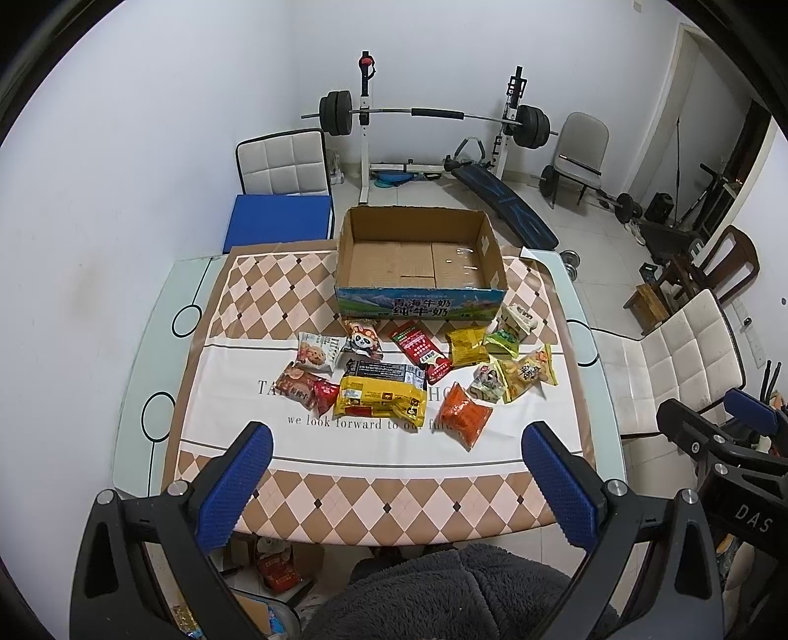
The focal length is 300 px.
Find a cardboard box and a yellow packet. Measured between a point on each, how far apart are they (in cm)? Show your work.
Cardboard box: pixel (406, 261), depth ≈ 68.6 cm
Yellow packet: pixel (466, 343), depth ≈ 57.0 cm
Offset across the image ≈ 21.6 cm
Depth offset = 68.6 − 57.0 = 11.6 cm
Distance = √(offset across the image² + depth offset²) = √(21.6² + 11.6²) = 24.5 cm
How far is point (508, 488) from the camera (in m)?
0.438
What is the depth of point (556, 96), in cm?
145.1
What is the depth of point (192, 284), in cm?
66.1
